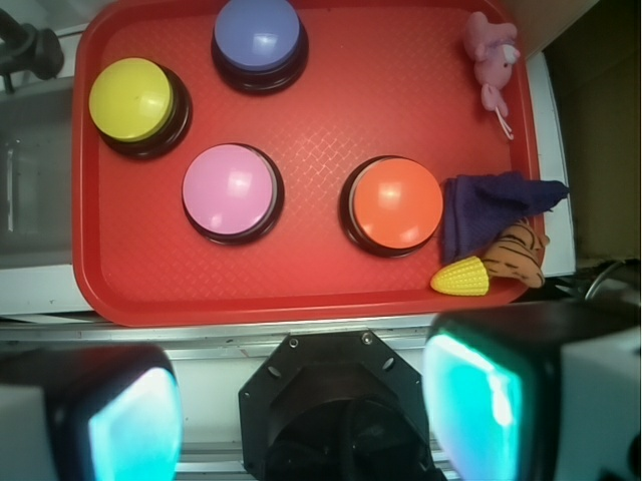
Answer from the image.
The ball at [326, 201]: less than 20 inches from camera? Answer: Not in view.
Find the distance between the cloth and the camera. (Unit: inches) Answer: 10.8 inches.
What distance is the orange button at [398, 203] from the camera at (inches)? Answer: 10.3 inches.
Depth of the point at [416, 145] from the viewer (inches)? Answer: 11.7 inches.
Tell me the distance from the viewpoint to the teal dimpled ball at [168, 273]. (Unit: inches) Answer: Not in view.
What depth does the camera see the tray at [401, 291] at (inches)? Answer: 11.5 inches.
